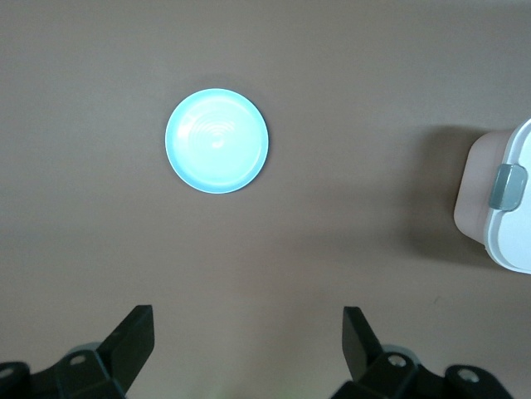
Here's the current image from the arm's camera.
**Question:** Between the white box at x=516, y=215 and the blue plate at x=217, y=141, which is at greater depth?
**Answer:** The blue plate lies farther out.

